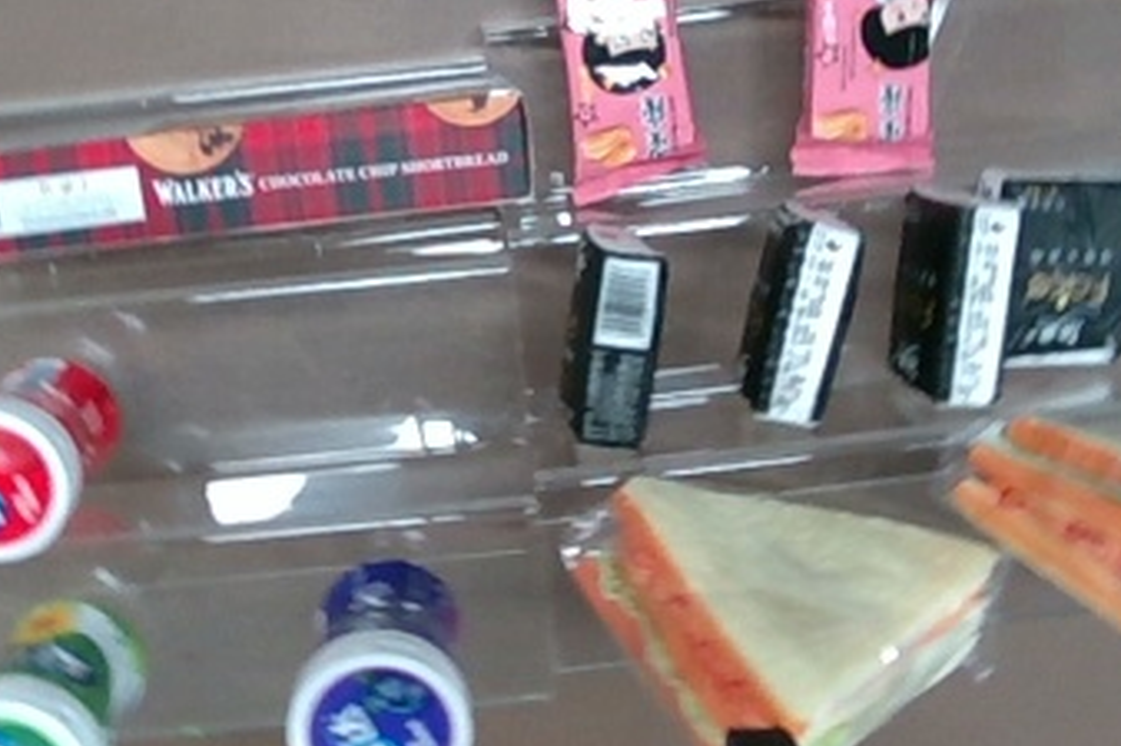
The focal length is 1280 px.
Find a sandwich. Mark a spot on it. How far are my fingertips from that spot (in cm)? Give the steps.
Where the fingertips would meet: pixel (362, 742), depth ≈ 15.5 cm
Sandwich: pixel (771, 615), depth ≈ 38.9 cm
Ahead = object depth - fingertip depth = 38.9 - 15.5 = 23.4 cm
Right of the fingertips ≈ 11.0 cm
Down from the fingertips ≈ 4.2 cm
Straight-line distance = √(ahead² + right² + down²) = √(23.4² + 11.0² + 4.2²) = 26.2 cm
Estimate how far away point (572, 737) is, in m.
0.640
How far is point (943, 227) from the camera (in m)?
0.463
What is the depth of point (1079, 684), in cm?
63.5
